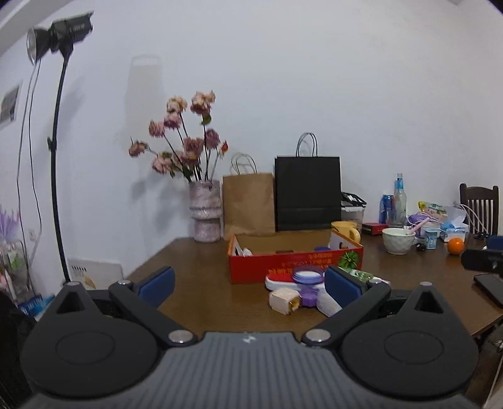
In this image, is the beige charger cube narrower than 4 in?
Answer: yes
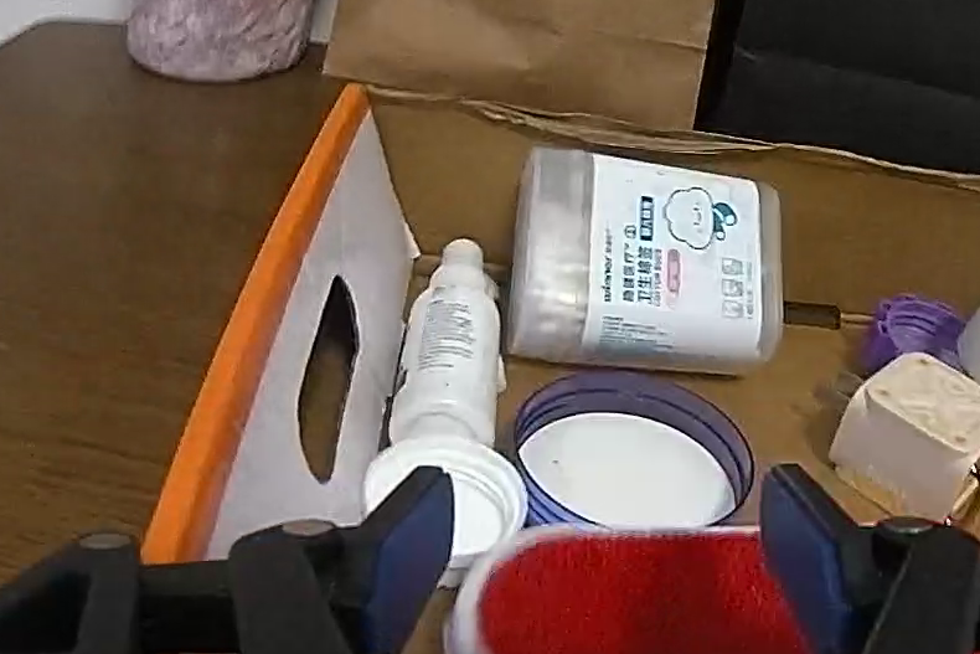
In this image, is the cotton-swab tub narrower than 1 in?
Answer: no
